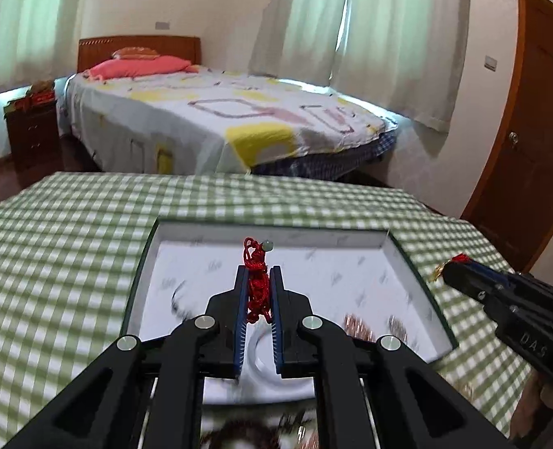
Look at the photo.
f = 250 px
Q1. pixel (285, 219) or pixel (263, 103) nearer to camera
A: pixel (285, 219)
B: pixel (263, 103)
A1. A

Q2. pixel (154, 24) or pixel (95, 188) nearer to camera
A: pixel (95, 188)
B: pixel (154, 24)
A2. A

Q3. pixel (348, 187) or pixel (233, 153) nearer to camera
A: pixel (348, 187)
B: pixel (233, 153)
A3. B

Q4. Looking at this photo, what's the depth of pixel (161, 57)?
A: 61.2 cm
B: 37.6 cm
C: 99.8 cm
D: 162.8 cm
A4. D

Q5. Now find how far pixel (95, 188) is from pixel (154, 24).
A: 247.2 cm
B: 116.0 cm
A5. A

